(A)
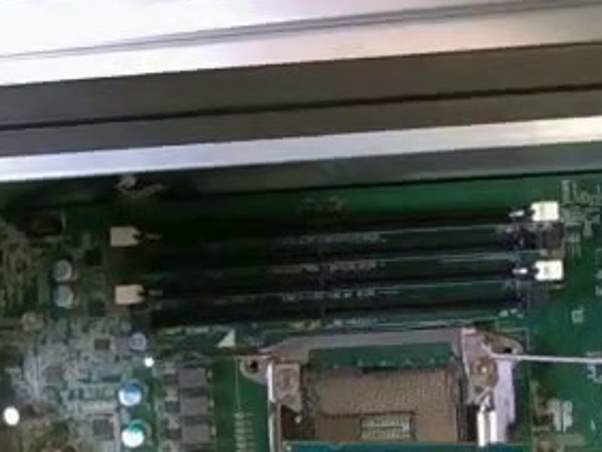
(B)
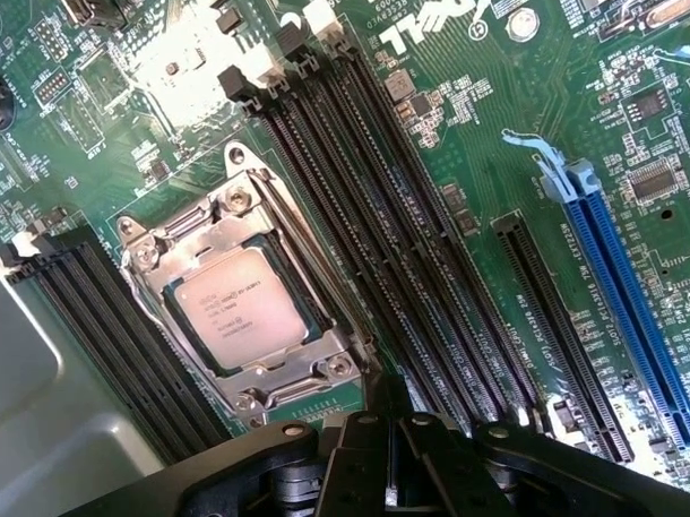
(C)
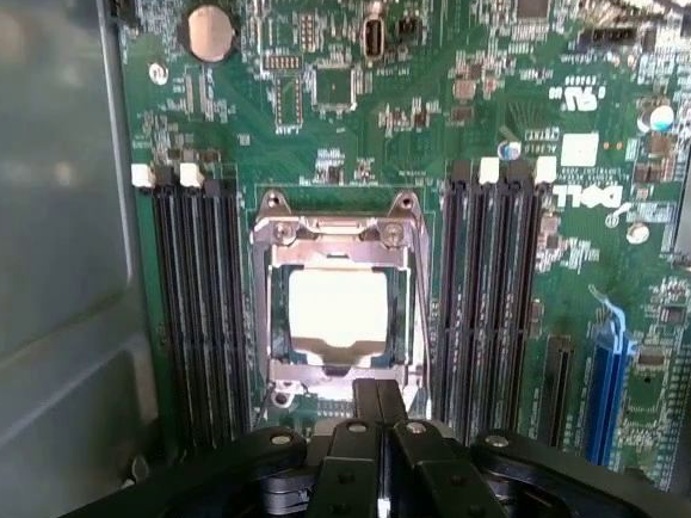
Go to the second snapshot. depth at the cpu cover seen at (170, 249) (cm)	16
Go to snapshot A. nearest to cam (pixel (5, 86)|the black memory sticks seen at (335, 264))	pixel (5, 86)
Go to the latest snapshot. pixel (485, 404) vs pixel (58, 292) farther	pixel (485, 404)
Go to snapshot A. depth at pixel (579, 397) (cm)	30
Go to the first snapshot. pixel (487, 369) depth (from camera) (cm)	30
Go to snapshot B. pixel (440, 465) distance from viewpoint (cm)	9
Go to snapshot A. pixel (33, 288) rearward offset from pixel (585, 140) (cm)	16
